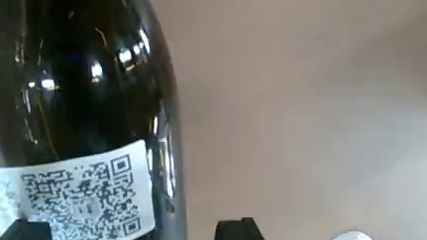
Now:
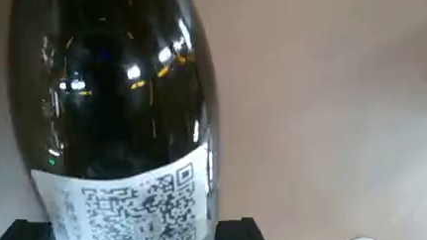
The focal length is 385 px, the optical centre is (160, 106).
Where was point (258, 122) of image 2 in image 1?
[242, 115]
